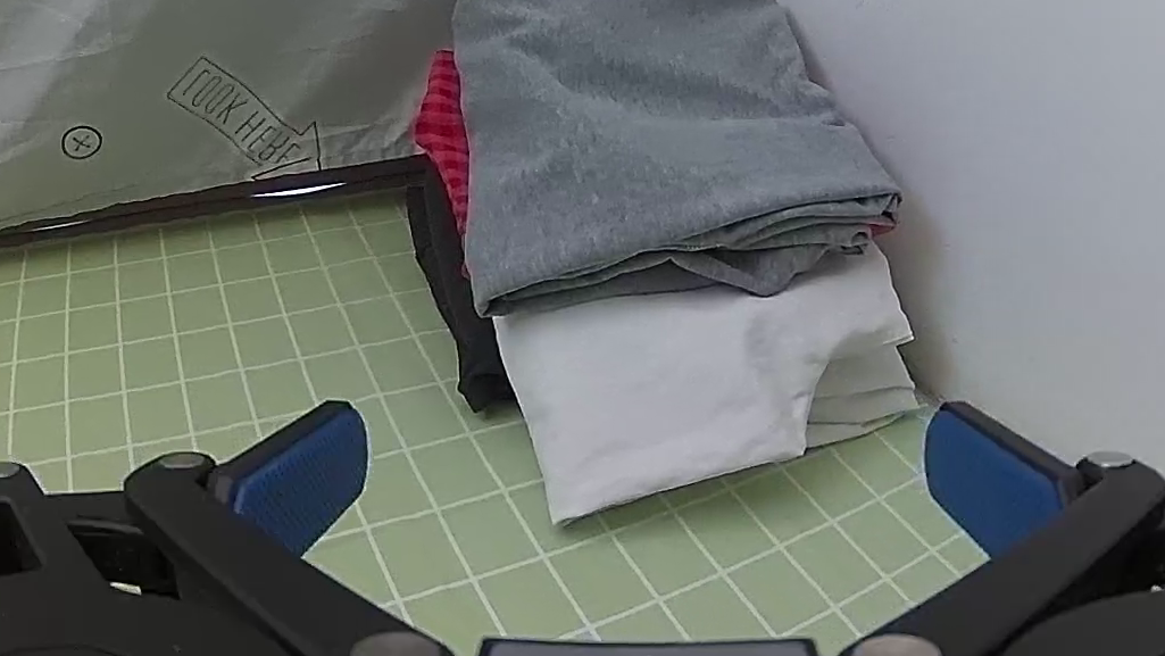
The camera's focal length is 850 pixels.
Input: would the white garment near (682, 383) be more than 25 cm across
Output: no
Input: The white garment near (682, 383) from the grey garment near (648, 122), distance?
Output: approximately 15.1 cm
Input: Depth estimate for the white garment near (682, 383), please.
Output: approximately 42.4 cm
